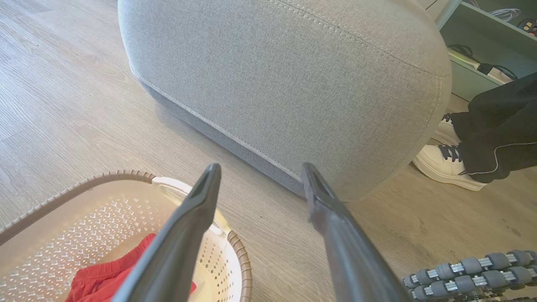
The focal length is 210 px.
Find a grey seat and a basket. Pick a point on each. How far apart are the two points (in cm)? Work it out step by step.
Grey seat: pixel (293, 84), depth ≈ 26.7 cm
Basket: pixel (63, 218), depth ≈ 22.2 cm
Gap in the image plane ≈ 31.0 cm
Depth gap = 26.7 − 22.2 = 4.5 cm
Distance = √(gap in the image plane² + depth gap²) = √(31.0² + 4.5²) = 31.3 cm
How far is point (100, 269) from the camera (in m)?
0.26
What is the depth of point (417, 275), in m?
0.31
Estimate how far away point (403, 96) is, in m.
0.23
